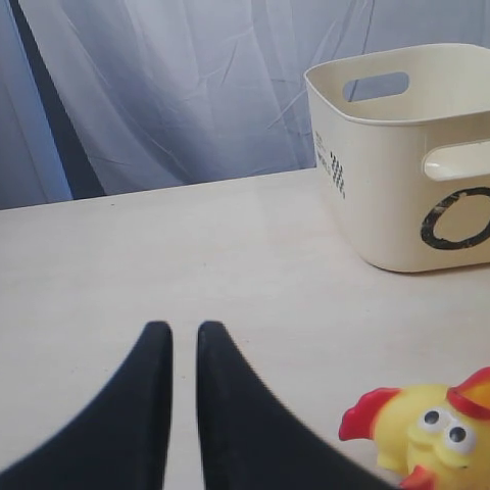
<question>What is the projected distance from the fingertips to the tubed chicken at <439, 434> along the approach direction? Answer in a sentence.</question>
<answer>Measured along the approach axis, the fingertips are short of the tubed chicken at <439, 434> by 82 millimeters.</answer>
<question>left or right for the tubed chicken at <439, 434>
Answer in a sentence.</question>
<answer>From the hand's current position, the tubed chicken at <439, 434> is to the right.</answer>
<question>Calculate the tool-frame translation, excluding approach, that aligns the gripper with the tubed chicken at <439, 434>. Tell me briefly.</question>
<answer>Shift 116 millimeters to the right and 100 millimeters down.</answer>
